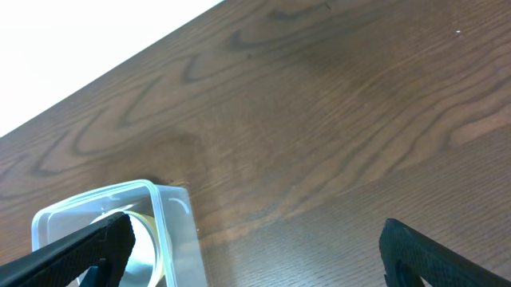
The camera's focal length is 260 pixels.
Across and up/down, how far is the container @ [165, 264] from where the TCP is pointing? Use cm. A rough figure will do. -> left by 9 centimetres, down by 16 centimetres
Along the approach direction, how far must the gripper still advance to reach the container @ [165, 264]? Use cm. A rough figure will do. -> 12 centimetres
